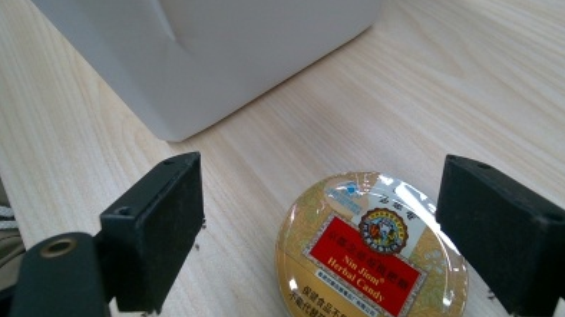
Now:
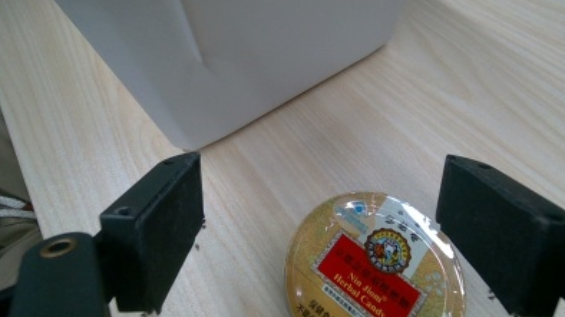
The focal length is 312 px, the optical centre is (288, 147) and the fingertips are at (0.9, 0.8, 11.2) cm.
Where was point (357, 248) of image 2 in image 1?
[351, 230]
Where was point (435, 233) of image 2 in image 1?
[433, 210]
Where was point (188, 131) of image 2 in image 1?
[171, 122]
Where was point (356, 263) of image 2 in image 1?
[350, 246]
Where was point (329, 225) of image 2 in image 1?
[320, 208]
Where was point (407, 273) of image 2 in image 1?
[405, 252]
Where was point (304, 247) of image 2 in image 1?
[295, 232]
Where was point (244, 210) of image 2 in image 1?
[233, 200]
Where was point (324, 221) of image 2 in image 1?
[315, 204]
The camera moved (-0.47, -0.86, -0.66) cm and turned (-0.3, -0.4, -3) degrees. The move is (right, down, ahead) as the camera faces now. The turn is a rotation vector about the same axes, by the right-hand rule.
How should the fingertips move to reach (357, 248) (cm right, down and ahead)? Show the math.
In image 1: (351, 230)
Lens distortion: small
Without the rotation = (351, 230) rotated by (0.3, 0.4, 3) degrees = (349, 232)
Disparity in y = 232 − 248 = -16 px
Pixels from centre = 232 − 147 = 85 px
Depth = (focal length × move down − pixels from centre × move ahead) / disparity = (312 × (-0.86) − 85 × (-0.66)) / (-16) = (-268.32 − (-56.1)) / (-16) = -212.22 / (-16) = 13.3 cm
Right of the camera = (x − centre x) × depth / focal length = (357 − 288) × 13.3 / 312 = 2.9 cm
Down from the camera = (y − centre y) × depth / focal length = (248 − 147) × 13.3 / 312 = 4.3 cm
Offset = (right, down, depth) − fingertips = (2.9, 4.3, 13.3) − (0.9, 0.8, 11.2) = (2.0, 3.5, 2.1) cm
Between the fingers? no
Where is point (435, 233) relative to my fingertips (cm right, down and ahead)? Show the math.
In image 1: (433, 210)
Lens distortion: small
Without the rotation = (433, 210) rotated by (0.3, 0.4, 3) degrees = (432, 216)
Disparity in y = 216 − 233 = -17 px
Pixels from centre = 216 − 147 = 69 px
Depth = (focal length × move down − pixels from centre × move ahead) / disparity = (312 × (-0.86) − 69 × (-0.66)) / (-17) = (-268.32 − (-45.54)) / (-17) = -222.78 / (-17) = 13.1 cm
Right of the camera = (x − centre x) × depth / focal length = (435 − 288) × 13.1 / 312 = 6.2 cm
Down from the camera = (y − centre y) × depth / focal length = (233 − 147) × 13.1 / 312 = 3.6 cm
Offset = (right, down, depth) − fingertips = (6.2, 3.6, 13.1) − (0.9, 0.8, 11.2) = (5.3, 2.8, 1.9) cm
Between the fingers? no
